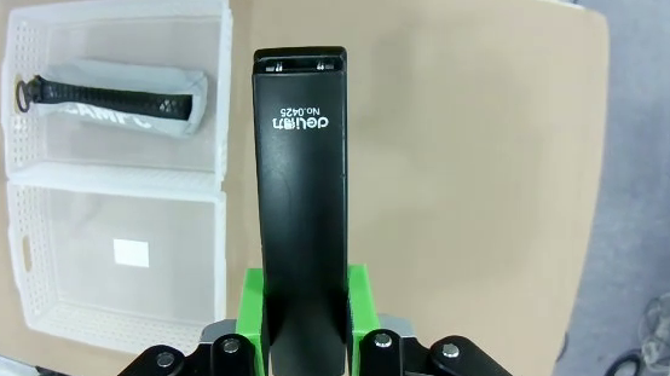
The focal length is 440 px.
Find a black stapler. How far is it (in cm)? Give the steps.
Pixel: (299, 236)
Endpoints: (258, 214), (347, 213)
Span in the image = √((347 - 258)² + (214 - 213)²) = 89 px
Actual span ≈ 2.4 cm
Depth = focal length · actual span / span in the image = 440 · 2.4 / 89 = 11.9 cm
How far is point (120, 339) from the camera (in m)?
0.51
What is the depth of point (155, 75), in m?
0.50
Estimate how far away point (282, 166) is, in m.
0.12
